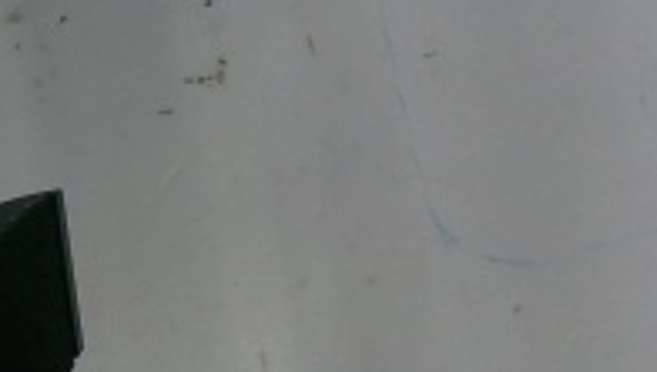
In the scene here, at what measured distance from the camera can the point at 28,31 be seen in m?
0.232

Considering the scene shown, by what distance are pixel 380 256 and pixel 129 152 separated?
0.287ft

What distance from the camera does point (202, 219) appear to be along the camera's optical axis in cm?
23.4

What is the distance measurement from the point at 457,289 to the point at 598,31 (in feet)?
0.326

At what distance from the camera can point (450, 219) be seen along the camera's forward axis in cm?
24.0

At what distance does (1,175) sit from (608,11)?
20.7 centimetres

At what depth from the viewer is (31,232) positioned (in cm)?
8.5

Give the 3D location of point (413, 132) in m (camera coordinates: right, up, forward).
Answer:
(0.028, 0.018, 0.240)

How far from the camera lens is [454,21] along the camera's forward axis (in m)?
0.242

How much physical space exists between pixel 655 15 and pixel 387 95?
0.097m

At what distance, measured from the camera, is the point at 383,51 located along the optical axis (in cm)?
24.0

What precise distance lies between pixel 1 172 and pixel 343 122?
0.110m

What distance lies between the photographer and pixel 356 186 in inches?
9.38

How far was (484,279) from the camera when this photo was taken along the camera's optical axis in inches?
9.48

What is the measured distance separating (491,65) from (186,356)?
138mm

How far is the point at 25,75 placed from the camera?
231 millimetres

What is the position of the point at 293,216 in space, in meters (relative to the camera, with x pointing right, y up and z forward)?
(-0.011, -0.010, 0.237)

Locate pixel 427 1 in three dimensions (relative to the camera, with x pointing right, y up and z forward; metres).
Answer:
(0.033, 0.061, 0.241)
